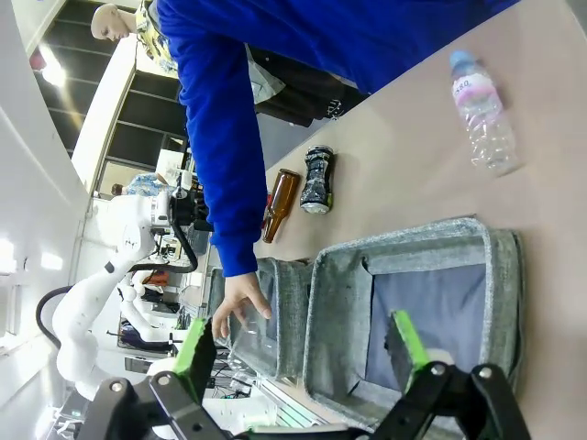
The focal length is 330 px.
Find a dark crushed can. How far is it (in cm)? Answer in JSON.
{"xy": [318, 179], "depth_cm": 64.2}
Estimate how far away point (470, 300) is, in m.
0.320
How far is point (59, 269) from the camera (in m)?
3.821
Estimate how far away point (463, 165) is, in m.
0.373
